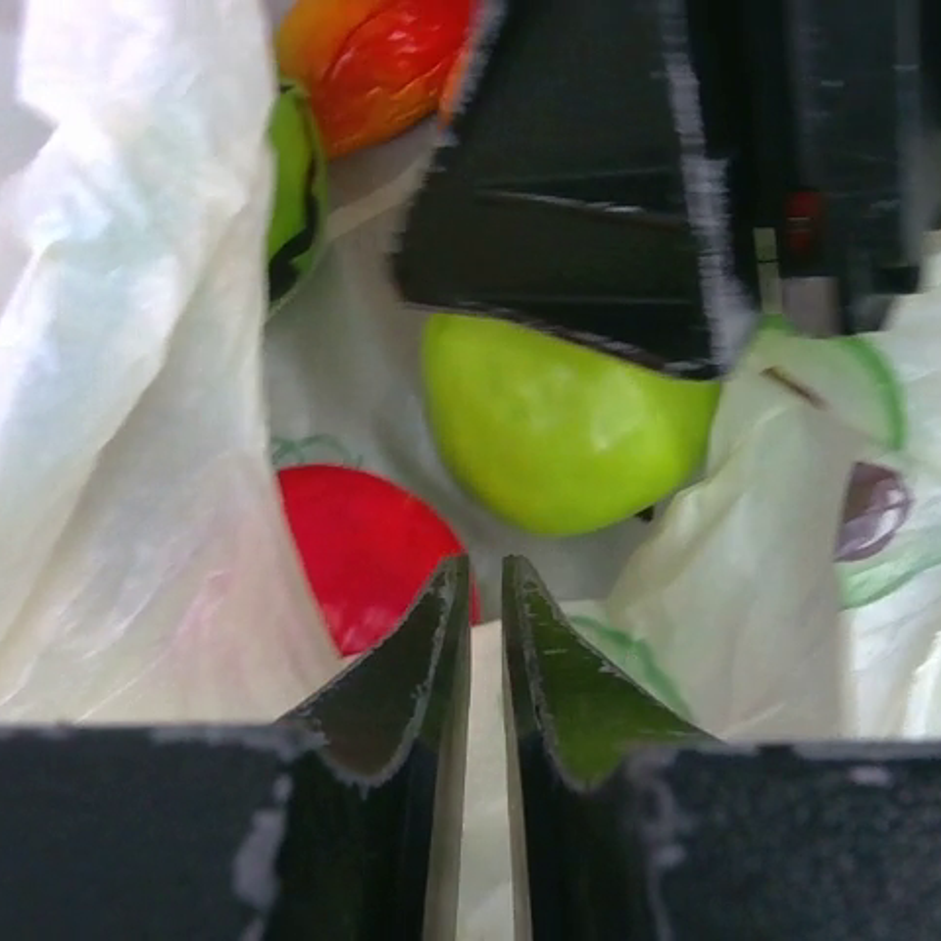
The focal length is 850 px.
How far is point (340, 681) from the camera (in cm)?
9.1
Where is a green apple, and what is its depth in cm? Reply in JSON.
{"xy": [567, 430], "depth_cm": 19.6}
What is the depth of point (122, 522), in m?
0.152
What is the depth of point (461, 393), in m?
0.208
